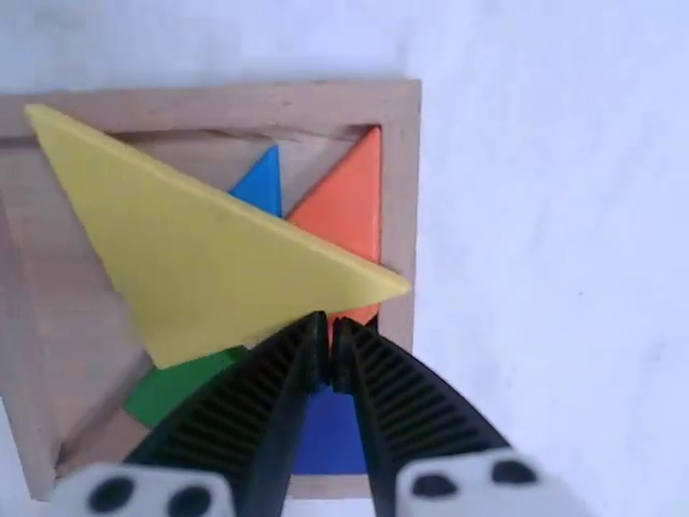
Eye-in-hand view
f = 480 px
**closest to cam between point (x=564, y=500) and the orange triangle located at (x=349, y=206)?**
point (x=564, y=500)

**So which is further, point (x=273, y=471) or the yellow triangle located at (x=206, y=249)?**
the yellow triangle located at (x=206, y=249)

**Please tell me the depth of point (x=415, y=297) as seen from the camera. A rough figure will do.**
approximately 14cm

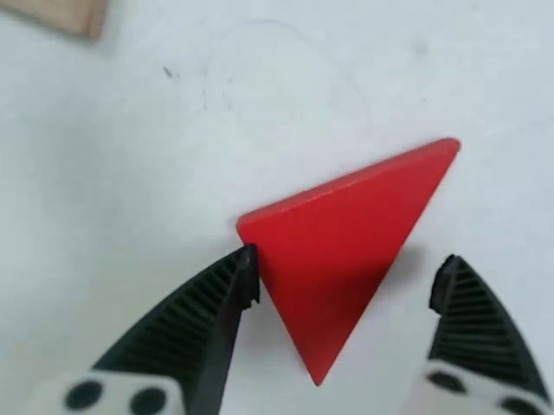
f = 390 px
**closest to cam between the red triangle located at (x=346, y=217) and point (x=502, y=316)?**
point (x=502, y=316)

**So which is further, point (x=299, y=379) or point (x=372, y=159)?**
point (x=299, y=379)

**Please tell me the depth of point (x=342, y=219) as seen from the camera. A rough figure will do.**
approximately 13cm

